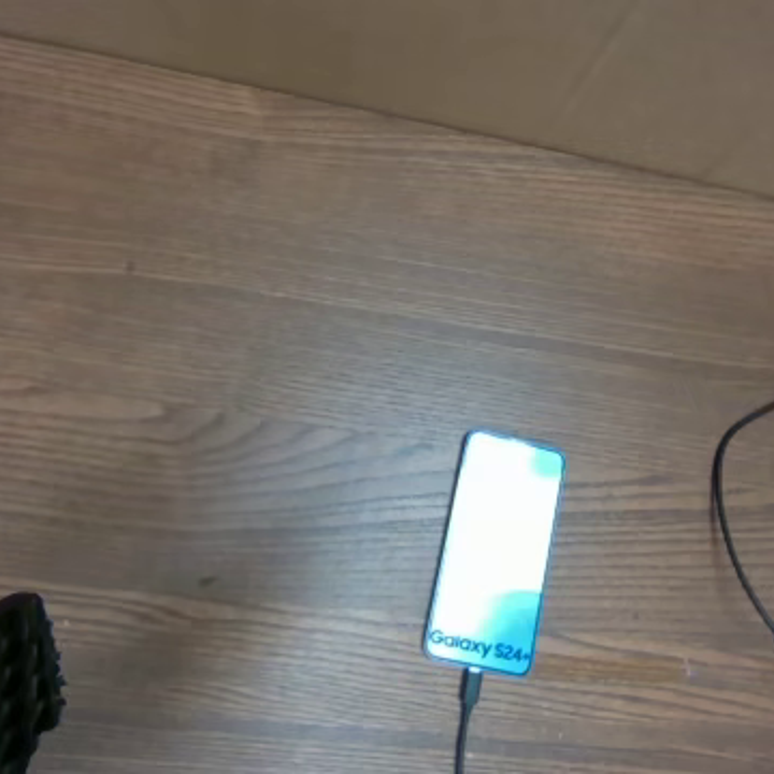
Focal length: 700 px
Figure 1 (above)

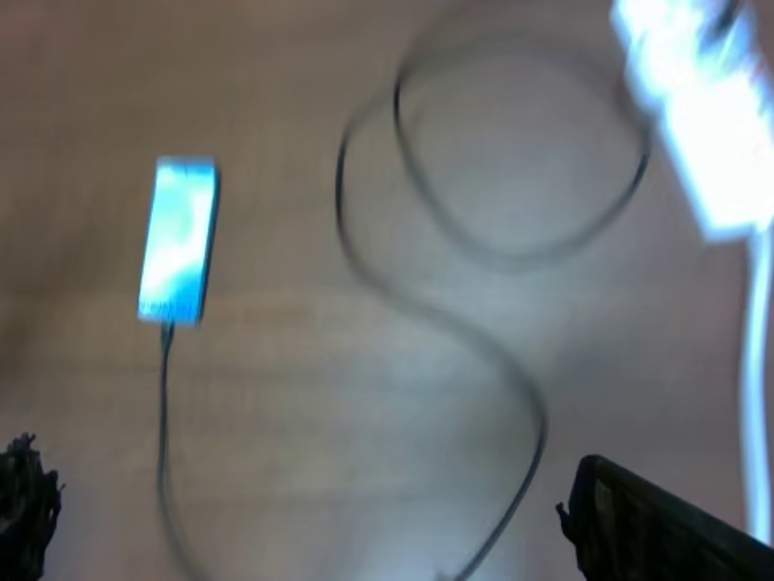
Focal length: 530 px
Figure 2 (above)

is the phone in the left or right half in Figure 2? Left
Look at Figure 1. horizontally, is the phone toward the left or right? Right
